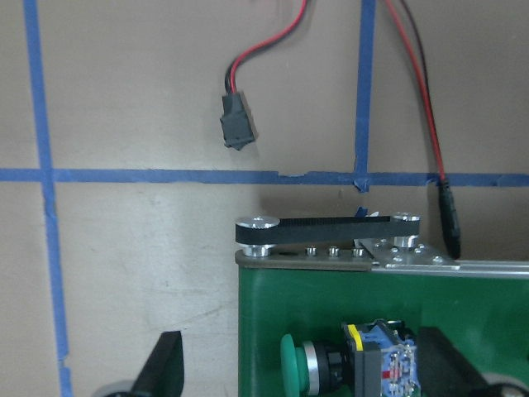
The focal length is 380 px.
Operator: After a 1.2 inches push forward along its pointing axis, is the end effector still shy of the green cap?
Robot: Yes.
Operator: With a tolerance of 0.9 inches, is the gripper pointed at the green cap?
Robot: No.
